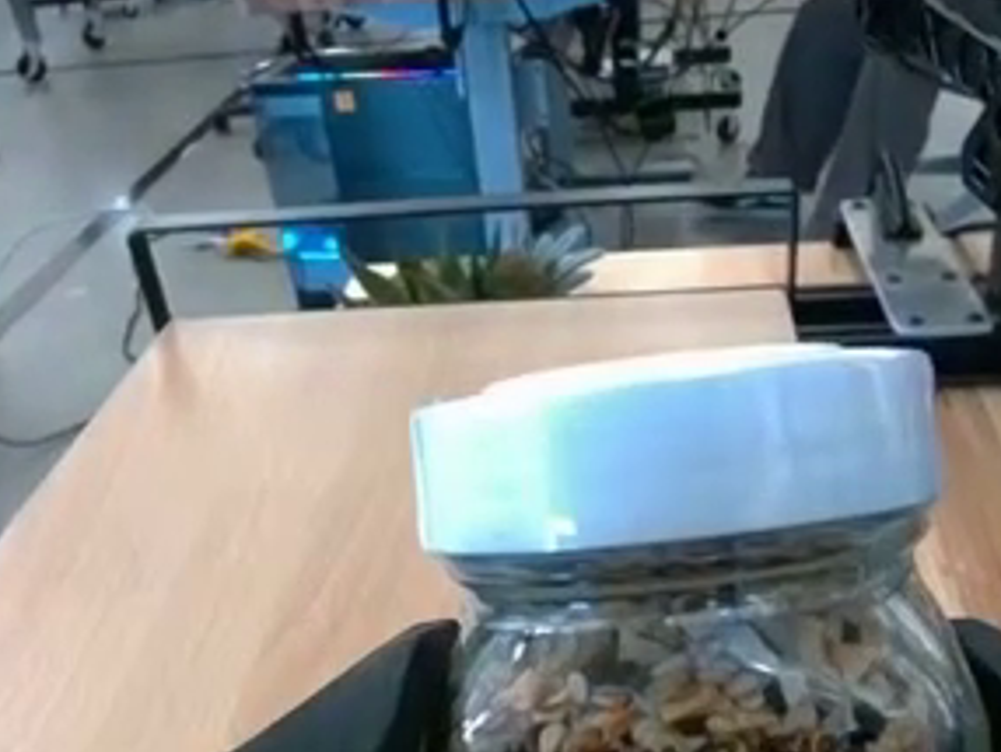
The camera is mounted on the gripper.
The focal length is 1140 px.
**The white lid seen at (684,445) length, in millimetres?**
About 41 millimetres.

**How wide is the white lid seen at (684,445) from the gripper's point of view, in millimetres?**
Something like 13 millimetres.

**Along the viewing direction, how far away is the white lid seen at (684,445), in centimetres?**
Close to 8.1 centimetres.

